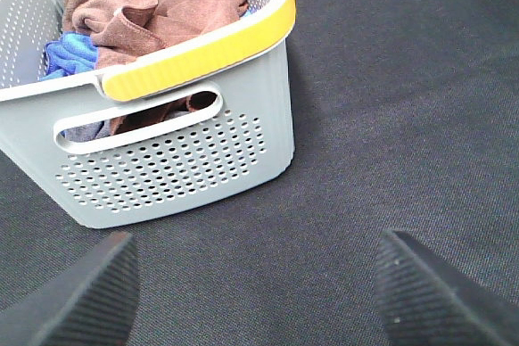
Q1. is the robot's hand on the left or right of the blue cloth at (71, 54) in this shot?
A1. right

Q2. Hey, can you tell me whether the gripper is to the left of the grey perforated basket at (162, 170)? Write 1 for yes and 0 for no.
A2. 0

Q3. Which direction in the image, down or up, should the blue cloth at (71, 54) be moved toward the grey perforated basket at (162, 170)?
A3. down

